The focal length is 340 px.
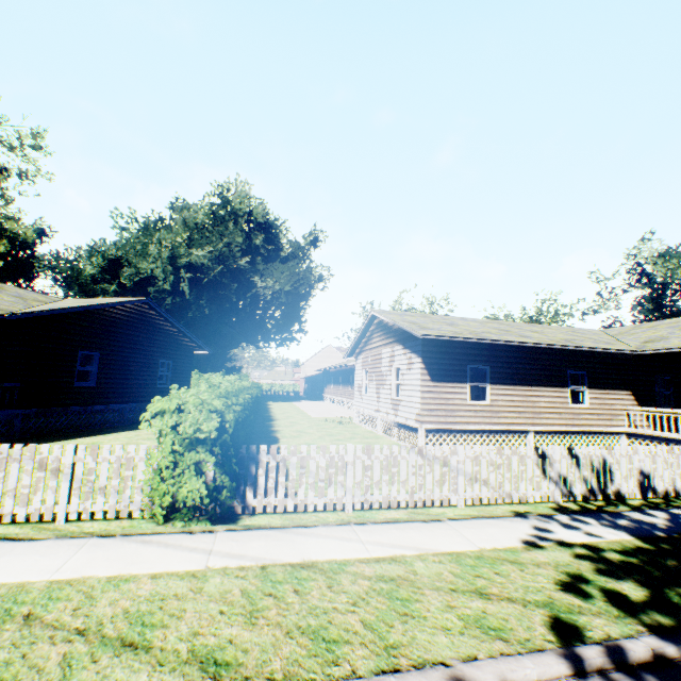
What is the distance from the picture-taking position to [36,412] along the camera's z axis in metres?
13.6

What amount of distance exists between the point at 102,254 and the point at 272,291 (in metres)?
17.8

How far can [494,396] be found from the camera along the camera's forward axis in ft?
46.9

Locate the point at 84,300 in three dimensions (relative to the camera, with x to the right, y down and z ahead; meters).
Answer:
(-13.62, -2.12, 18.12)

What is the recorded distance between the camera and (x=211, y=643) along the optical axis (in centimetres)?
314

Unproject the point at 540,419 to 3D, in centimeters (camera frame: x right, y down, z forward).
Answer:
(858, 341, 1464)

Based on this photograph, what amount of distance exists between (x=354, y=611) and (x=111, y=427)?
17.4m

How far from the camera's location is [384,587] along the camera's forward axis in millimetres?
4113

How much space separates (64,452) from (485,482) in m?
12.6

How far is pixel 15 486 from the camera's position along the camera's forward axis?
5.66 meters

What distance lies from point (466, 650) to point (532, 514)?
4.55m

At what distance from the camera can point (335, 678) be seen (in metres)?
2.82

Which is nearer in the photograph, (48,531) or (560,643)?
(560,643)

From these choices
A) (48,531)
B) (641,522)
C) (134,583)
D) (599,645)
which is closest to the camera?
(599,645)

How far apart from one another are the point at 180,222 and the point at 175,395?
4219cm

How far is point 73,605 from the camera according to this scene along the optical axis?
3570 mm

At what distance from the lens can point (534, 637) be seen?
338 centimetres

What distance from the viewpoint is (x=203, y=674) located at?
2.81 m

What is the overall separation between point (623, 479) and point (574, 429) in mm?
7307

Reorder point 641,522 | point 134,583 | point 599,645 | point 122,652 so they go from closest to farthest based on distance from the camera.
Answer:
point 122,652 → point 599,645 → point 134,583 → point 641,522

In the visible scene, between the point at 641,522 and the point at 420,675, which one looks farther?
the point at 641,522

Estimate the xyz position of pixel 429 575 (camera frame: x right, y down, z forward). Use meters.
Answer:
(1.16, 3.06, 4.44)

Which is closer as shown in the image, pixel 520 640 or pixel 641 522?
pixel 520 640
